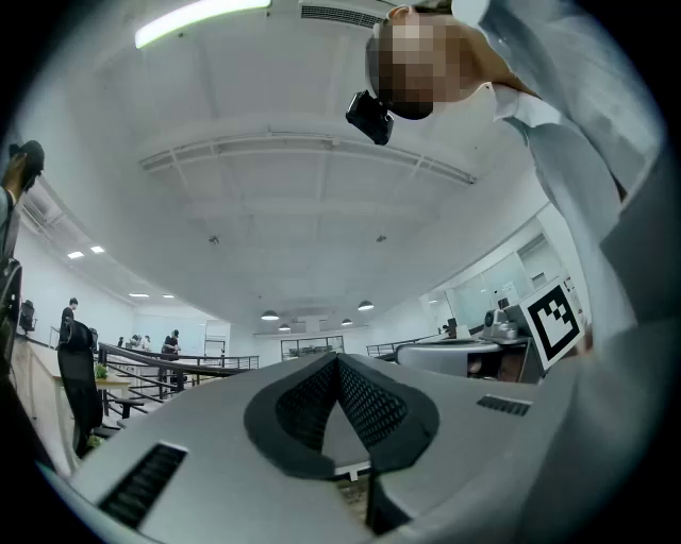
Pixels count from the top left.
What's the distance to the surface at column 219, row 213 from the camera position, in metres?
2.63 meters
What's the distance to the surface at column 276, row 193 from the camera position, in metres?
2.59 meters
What's the distance to the surface at column 271, row 296 from the camera position, in metres?
6.24 meters
What's the distance to the surface at column 220, row 245 from the camera position, in metres?
3.43 meters
What's the distance to the surface at column 414, row 324 from the camera position, in metres?
5.27 meters
What's the distance to the surface at column 421, row 173 from the camera position, in metres?
2.49 meters
